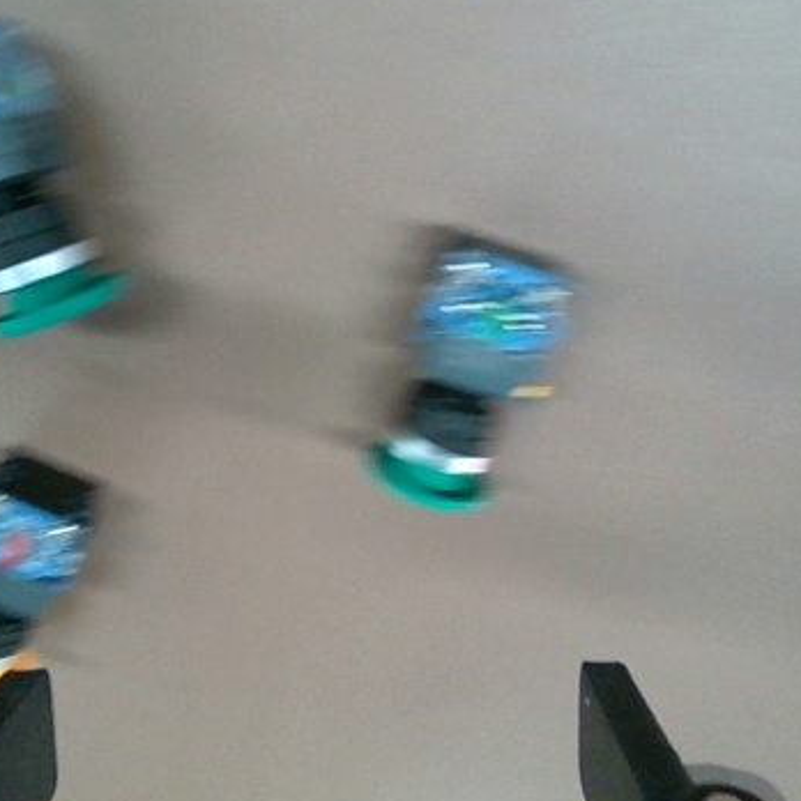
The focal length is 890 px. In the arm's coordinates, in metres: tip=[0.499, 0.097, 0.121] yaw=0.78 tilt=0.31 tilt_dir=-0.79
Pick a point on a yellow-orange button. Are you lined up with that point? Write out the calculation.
Yellow-orange button: pixel (1, 583)
Going straight down, the gripper lands at: (344, 385)
Error right in the image ≈ -0.109 m
Error up in the image ≈ -0.051 m
Image right, in the arm's axes = (cos(yaw), sin(yaw)) = (cos(0.78), sin(0.78)) = (0.711, 0.703)
Image up, in the arm's axes = (-sin(yaw), cos(yaw)) = (-0.703, 0.711)
Move = error right · image right + error up · image up = -0.109 · (0.711, 0.703) + (-0.051) · (-0.703, 0.711) = (-0.042, -0.113) m
New position = tip + move = (0.499, 0.097) + (-0.042, -0.113) = (0.457, -0.016) m
Length of the move = √((-0.042)² + (-0.113)²) = 0.121 m
Lined up (within 0.02 m)? 0.121 ≥ 0.02, so no
